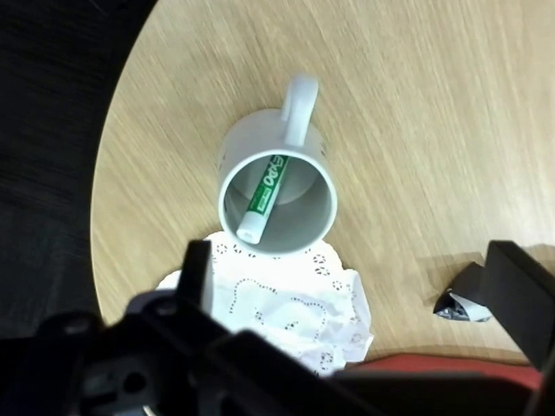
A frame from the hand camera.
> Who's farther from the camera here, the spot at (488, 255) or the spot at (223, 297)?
spot at (223, 297)
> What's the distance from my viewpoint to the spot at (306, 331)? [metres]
0.512
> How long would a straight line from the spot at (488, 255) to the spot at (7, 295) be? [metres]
1.507
